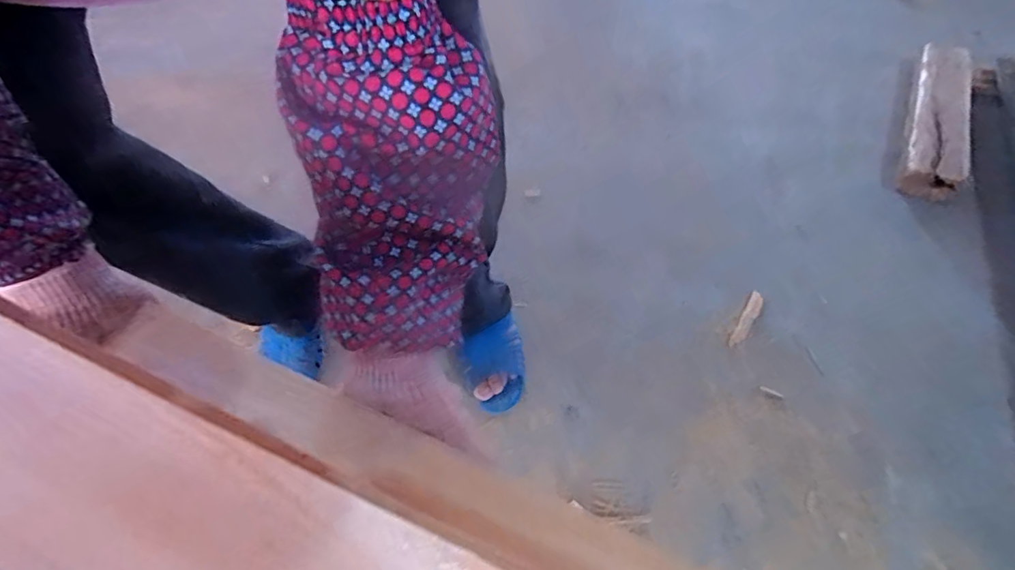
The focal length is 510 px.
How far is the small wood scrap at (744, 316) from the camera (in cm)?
72.1
